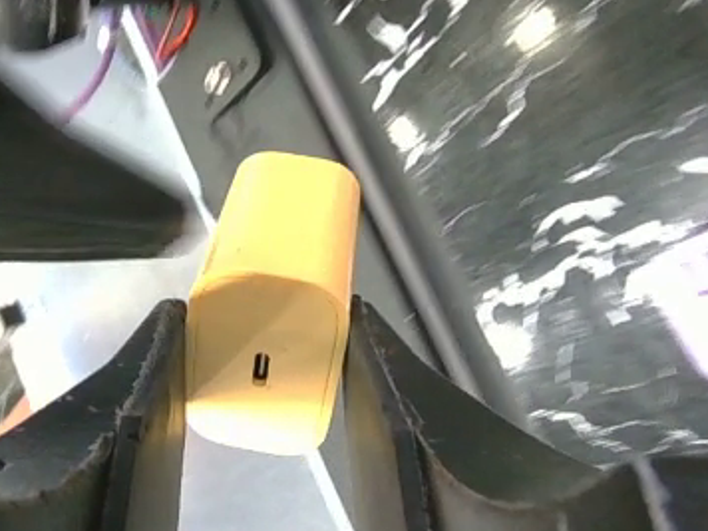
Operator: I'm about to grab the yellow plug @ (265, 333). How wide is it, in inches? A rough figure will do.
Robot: About 1 inch.
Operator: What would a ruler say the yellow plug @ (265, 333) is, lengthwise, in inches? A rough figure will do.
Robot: About 2 inches.
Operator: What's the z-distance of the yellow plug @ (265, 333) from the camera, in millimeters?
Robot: About 127 millimeters.
